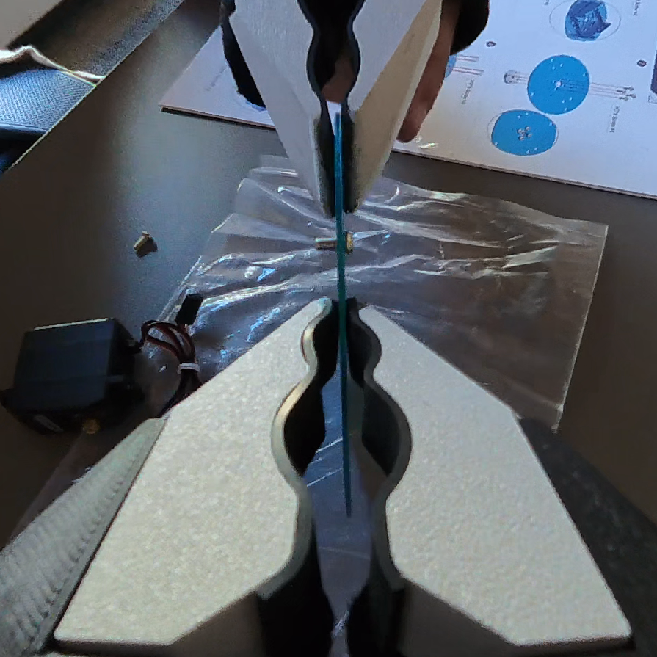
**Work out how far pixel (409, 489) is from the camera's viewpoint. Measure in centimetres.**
8.1 centimetres

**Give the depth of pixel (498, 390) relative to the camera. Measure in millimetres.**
233 millimetres

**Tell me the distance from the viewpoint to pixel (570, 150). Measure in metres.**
0.305 metres

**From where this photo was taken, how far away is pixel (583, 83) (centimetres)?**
33.2 centimetres

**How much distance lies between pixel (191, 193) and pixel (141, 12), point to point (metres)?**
1.831 metres

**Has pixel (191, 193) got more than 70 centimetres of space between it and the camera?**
No

